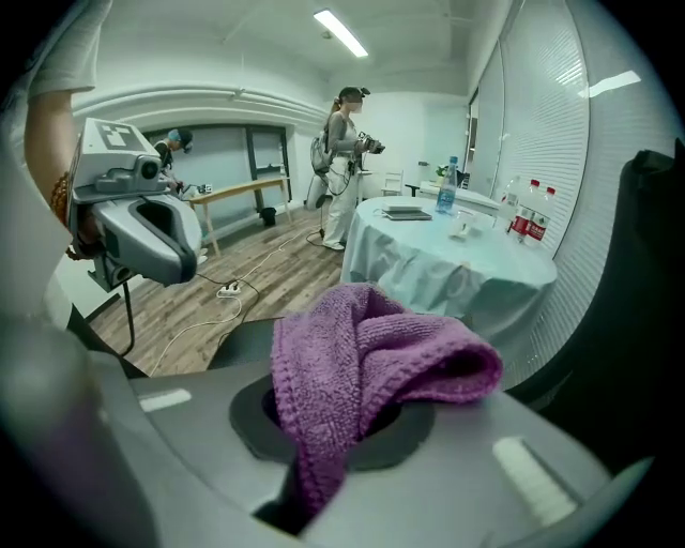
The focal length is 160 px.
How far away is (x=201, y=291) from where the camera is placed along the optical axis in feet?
4.256

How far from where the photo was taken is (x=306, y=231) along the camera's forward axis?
2.495 metres

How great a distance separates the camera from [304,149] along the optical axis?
11.153 feet

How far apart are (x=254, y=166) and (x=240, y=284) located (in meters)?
2.802

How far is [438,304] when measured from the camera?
315 millimetres

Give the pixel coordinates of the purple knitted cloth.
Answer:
(374,359)

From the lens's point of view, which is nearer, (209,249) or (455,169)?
(455,169)

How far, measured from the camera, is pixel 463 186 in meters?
2.154

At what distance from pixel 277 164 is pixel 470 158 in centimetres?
412.7

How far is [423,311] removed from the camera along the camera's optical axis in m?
0.323

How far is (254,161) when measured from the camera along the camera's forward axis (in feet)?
9.059

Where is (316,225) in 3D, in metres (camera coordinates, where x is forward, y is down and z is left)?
(2.731, -0.751, 0.399)

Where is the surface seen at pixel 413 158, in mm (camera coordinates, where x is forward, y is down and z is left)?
(2901, -2353, -1592)

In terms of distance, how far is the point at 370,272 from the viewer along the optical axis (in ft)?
1.706

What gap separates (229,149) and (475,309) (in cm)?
386.3

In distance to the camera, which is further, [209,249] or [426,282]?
[209,249]

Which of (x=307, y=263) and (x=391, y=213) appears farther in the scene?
(x=307, y=263)

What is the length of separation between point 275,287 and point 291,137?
3675 millimetres
